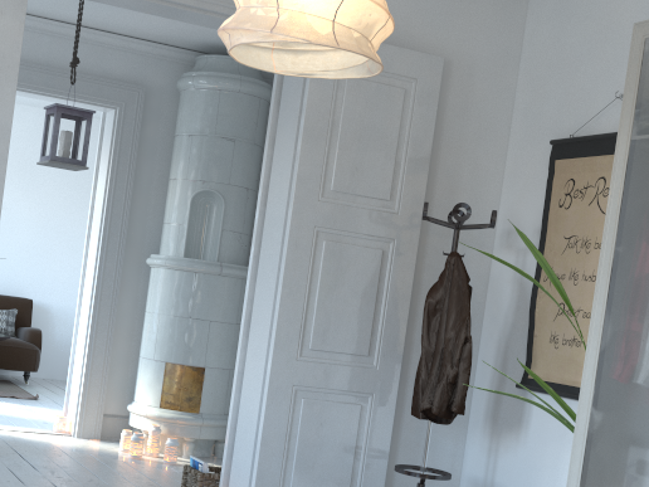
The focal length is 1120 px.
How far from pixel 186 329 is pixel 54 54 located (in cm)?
208

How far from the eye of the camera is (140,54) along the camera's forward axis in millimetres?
7871

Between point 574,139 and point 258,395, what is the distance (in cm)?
179

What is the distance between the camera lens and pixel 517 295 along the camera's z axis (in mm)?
5342

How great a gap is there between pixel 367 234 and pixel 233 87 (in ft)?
8.96

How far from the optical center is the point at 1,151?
4383mm

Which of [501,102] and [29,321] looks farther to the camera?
[29,321]

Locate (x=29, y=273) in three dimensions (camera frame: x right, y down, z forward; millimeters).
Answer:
(-3081, 306, 11448)

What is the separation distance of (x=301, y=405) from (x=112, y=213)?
10.5ft

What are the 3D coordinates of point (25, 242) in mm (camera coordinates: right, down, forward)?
(-3110, -23, 11428)

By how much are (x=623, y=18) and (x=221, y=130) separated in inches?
126

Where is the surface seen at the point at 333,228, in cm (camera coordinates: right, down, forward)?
(4, -7, 507)

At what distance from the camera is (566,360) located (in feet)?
16.2

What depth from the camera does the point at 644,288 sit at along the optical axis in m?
6.13

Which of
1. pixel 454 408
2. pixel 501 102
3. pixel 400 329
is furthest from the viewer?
pixel 501 102

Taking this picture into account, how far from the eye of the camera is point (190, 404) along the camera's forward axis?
7.40 m

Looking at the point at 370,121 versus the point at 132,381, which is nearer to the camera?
the point at 370,121

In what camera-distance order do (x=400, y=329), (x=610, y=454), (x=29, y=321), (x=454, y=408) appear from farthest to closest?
(x=29, y=321) > (x=610, y=454) > (x=400, y=329) > (x=454, y=408)

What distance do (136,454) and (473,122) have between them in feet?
10.3

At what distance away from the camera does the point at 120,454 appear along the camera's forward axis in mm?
7130

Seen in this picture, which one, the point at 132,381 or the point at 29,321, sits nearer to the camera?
the point at 132,381

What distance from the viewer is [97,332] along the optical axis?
302 inches

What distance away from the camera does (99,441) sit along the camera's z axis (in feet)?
25.0
